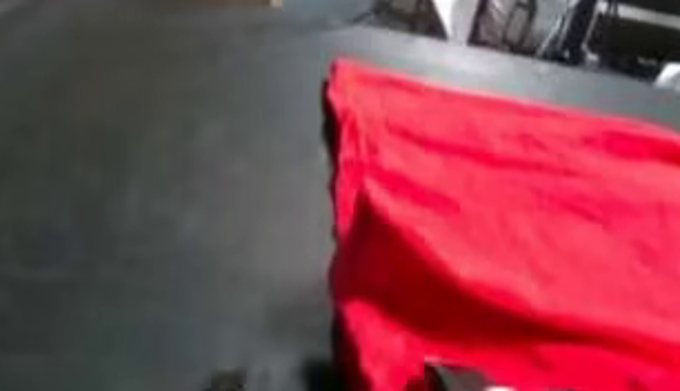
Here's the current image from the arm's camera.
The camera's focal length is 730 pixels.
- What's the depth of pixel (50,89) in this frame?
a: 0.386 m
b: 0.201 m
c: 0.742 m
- a: 0.386 m
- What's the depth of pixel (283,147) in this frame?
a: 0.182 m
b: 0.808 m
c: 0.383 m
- c: 0.383 m
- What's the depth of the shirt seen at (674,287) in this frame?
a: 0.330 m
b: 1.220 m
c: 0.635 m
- a: 0.330 m
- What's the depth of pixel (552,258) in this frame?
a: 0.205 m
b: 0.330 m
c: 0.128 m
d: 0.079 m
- b: 0.330 m
